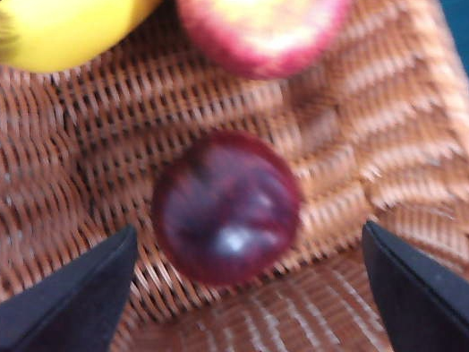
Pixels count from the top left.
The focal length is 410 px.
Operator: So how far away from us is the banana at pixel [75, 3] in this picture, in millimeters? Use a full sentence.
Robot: Relative to the camera, the banana at pixel [75, 3] sits at a depth of 146 mm.
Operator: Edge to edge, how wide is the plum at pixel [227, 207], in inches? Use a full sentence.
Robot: To grasp the plum at pixel [227, 207], the gripper must open about 2.2 in.
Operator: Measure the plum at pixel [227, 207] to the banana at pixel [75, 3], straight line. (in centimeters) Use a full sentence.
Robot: In the real scene, the plum at pixel [227, 207] and the banana at pixel [75, 3] are separated by 9.1 cm, point to point.
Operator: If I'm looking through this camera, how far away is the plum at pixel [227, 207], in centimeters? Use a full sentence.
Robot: The plum at pixel [227, 207] has a depth from the camera of 13.7 cm.
